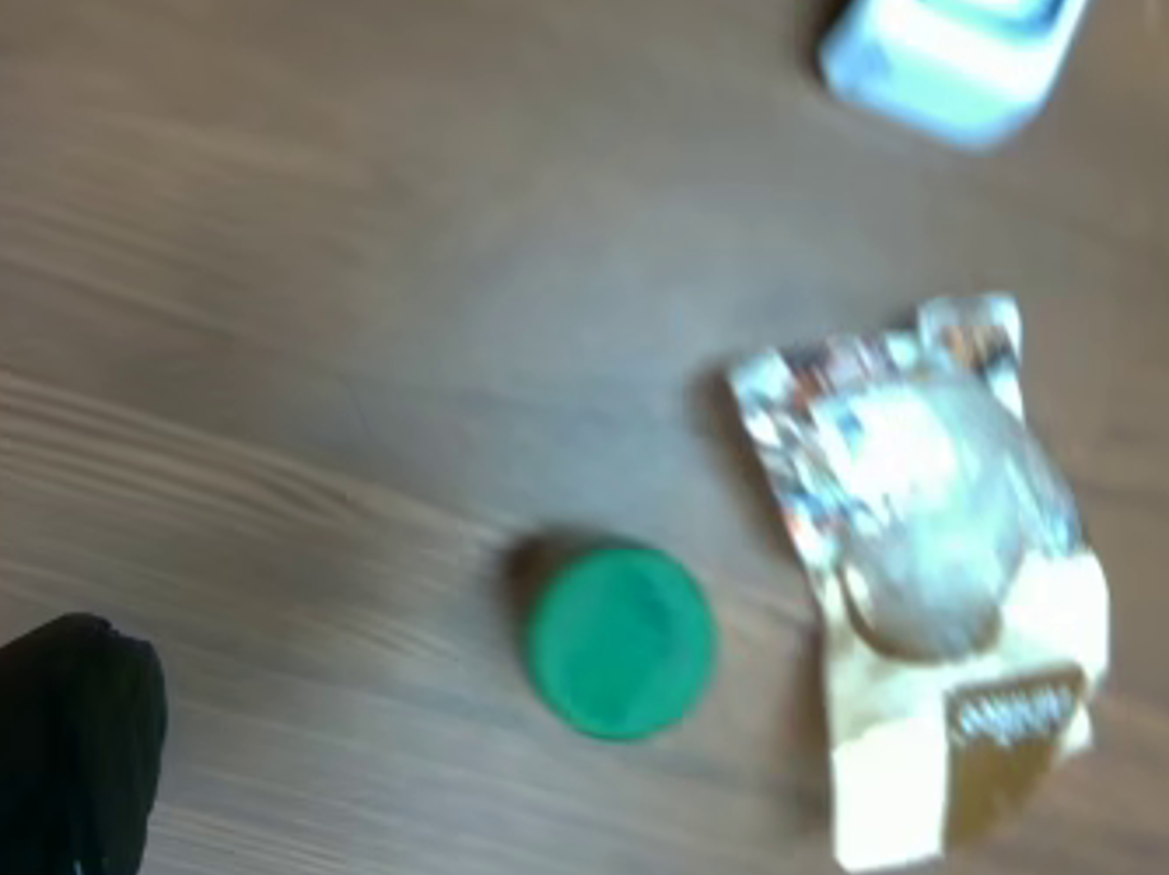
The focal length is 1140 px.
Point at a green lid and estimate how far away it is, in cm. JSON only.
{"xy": [624, 617], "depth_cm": 39.2}
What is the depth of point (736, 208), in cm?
51.3
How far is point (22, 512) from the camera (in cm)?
42.6
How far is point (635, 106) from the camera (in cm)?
50.9
